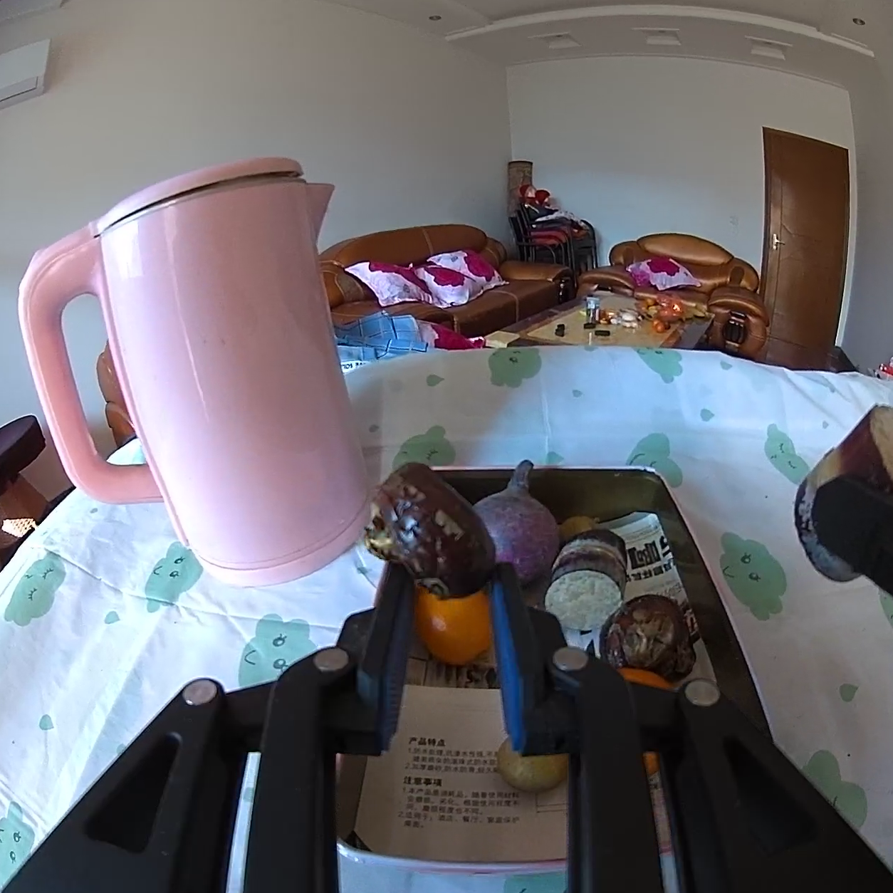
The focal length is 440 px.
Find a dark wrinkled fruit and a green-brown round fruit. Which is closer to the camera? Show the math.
Dark wrinkled fruit: at (423, 527), depth ~ 10.2 cm
Green-brown round fruit: at (530, 775), depth ~ 12.3 cm
Depths: 10.2 < 12.3
Answer: dark wrinkled fruit
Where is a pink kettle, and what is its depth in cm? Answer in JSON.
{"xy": [201, 270], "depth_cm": 15.7}
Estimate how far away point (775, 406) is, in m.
0.317
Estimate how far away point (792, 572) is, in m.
0.205
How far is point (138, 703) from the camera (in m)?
0.159
